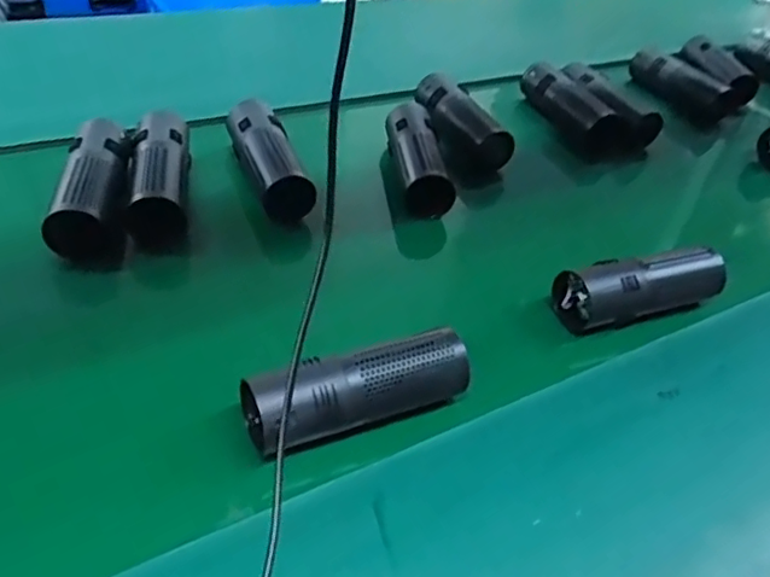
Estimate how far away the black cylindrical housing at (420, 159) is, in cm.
80.6
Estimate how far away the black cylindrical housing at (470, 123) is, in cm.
89.1
